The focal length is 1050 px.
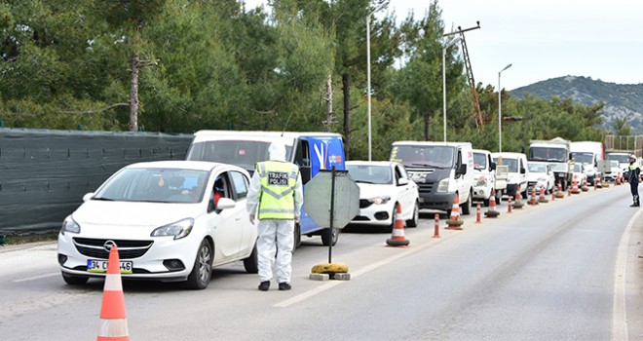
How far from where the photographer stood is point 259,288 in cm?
1233

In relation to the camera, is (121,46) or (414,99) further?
(414,99)

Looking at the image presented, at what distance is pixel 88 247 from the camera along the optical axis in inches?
452

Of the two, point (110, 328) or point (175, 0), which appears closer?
point (110, 328)

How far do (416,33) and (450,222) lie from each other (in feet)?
91.9

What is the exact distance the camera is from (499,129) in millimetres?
76375

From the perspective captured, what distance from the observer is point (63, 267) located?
11.8 m

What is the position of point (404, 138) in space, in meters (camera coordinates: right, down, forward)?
(4.52, -1.72, 56.91)

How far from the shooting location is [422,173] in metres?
29.9

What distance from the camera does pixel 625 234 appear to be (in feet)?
81.6

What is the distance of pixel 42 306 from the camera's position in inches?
421

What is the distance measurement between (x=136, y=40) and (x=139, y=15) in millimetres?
654

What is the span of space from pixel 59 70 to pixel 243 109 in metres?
7.60

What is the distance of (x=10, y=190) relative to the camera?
18141 millimetres

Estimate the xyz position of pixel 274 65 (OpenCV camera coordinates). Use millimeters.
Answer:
(-1868, -4139, 41406)

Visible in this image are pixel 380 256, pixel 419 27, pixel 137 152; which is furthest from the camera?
pixel 419 27

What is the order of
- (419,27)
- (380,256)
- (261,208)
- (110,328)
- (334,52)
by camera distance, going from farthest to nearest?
(419,27) → (334,52) → (380,256) → (261,208) → (110,328)

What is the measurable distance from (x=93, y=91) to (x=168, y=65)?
2833mm

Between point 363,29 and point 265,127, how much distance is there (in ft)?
28.7

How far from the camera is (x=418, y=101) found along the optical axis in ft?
186

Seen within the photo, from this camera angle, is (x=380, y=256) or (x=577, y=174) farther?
(x=577, y=174)

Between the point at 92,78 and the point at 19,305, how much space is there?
2501 centimetres

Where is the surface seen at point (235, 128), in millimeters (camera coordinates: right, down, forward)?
(-3297, -1621, 40062)
